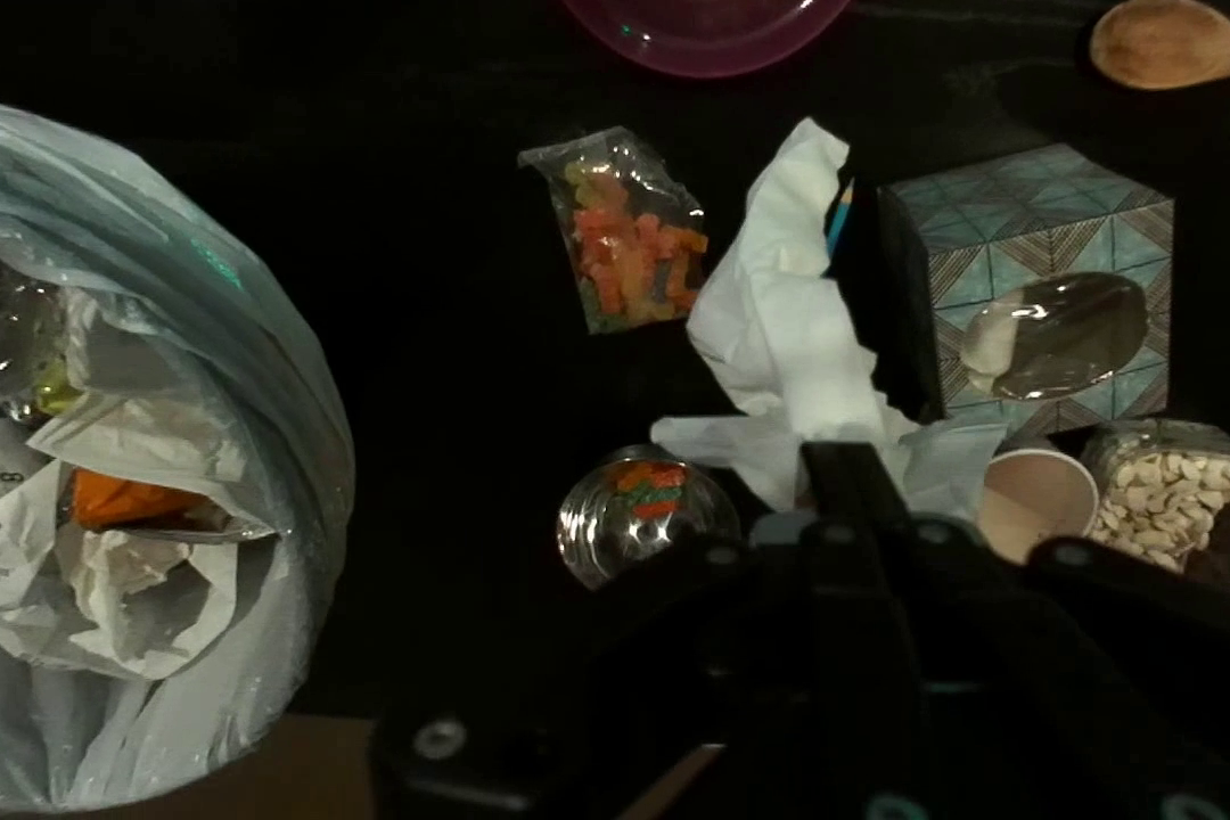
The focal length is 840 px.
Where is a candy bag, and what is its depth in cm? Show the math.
Pixel: (631, 214)
Edge pixels: (589, 136), (667, 319)
Apparent size = sqrt((667 - 589)^2 + (319 - 136)^2) = 199 px
True size ≈ 11.8 cm
Depth = focal length * true size / apparent size = 840 * 11.8 / 199 = 49.8 cm
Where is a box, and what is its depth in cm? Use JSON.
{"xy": [1016, 220], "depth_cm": 39.4}
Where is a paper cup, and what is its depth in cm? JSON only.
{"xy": [1041, 493], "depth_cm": 50.0}
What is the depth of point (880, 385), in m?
0.562
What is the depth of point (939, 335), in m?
0.408
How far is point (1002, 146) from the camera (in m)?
0.487
